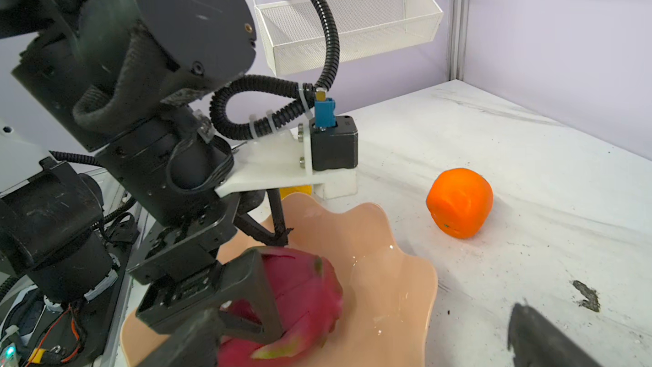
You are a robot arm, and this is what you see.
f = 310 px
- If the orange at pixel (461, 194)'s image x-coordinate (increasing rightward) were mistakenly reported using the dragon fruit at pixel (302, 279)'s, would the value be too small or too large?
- too small
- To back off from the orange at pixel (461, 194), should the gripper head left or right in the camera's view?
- left
